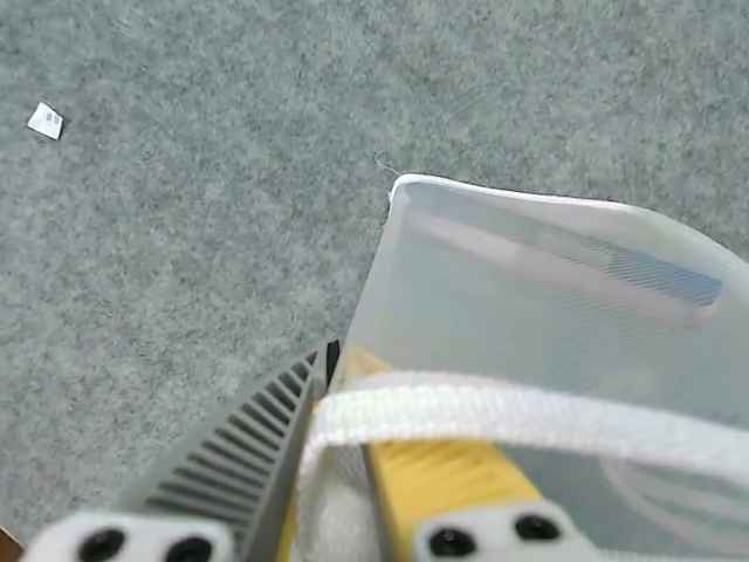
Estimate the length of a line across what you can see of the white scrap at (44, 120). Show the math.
Physical span ≈ 1.5 cm
Opposite edges: (32, 113), (61, 130)
Apparent span = √((61 - 32)² + (130 - 113)²) = 34 px
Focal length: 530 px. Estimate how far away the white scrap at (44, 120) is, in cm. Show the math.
Distance from the camera = focal length · physical span / apparent span = 530 · 1.5 / 34 = 23.4 cm
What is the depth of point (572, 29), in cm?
26.9
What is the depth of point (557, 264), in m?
0.198
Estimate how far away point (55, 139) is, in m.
0.246
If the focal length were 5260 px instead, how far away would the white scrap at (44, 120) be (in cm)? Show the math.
Distance from the camera = focal length · physical span / apparent span = 5260 · 1.5 / 34 = 232.1 cm
